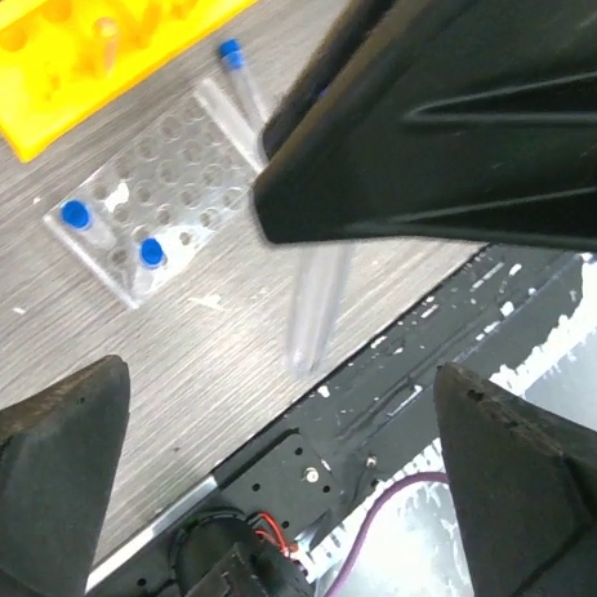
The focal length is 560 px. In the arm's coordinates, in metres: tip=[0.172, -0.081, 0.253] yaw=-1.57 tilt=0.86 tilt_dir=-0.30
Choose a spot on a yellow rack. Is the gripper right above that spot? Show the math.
Yellow rack: pixel (50, 50)
Where the gripper would land: (168, 303)
Gap right in the picture ≈ -0.070 m
Gap up in the picture ≈ 0.151 m
Picture right, in the arm's axes = (cos(yaw), sin(yaw)) = (cos(-1.57), sin(-1.57)) = (0.001, -1.000)
Picture up, in the arm's axes = (-sin(yaw), cos(yaw)) = (1.000, 0.001)
Move = gap right × picture right + gap up × picture up = -0.070 × (0.001, -1.000) + 0.151 × (1.000, 0.001) = (0.151, 0.070) m
New position = tip + move = (0.172, -0.081) + (0.151, 0.070) = (0.323, -0.011) m
Length of the move = √(0.151² + 0.070²) = 0.166 m
Lined up (within 0.02 m)? 0.166 ≥ 0.02, so no
